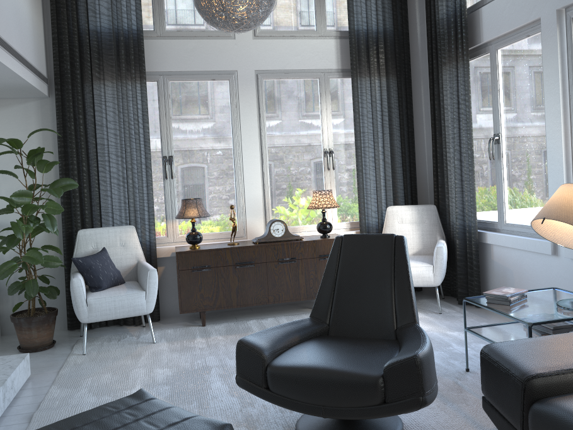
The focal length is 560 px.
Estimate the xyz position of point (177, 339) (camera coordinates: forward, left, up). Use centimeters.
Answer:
(411, 79, -90)

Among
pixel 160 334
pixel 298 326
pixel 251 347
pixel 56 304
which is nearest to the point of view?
pixel 251 347

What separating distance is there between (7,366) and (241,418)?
1.49 m

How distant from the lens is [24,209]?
3.71 metres

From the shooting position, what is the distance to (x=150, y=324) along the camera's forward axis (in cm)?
406

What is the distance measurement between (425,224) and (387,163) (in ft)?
2.13

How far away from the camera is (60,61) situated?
444 centimetres

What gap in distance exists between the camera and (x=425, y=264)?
4.40 m

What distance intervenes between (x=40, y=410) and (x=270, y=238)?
84.2 inches

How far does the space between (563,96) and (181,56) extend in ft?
9.79

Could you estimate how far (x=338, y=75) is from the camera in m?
5.01

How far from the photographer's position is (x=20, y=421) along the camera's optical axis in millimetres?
2845

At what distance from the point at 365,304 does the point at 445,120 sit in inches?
99.9

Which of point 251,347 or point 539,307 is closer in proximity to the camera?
point 251,347

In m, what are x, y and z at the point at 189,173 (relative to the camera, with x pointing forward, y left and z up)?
(4.81, 0.84, 0.36)

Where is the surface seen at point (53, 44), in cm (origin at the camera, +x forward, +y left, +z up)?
(440, 184, 135)

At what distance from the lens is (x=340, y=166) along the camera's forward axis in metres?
5.09

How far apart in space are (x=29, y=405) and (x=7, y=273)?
1.09 metres

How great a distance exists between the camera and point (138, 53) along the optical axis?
4.53 metres

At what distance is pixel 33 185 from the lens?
4087mm

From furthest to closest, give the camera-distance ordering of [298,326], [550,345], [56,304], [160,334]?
[56,304] → [160,334] → [298,326] → [550,345]

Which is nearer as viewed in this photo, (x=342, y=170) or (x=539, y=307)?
(x=539, y=307)

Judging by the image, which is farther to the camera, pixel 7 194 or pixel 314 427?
pixel 7 194
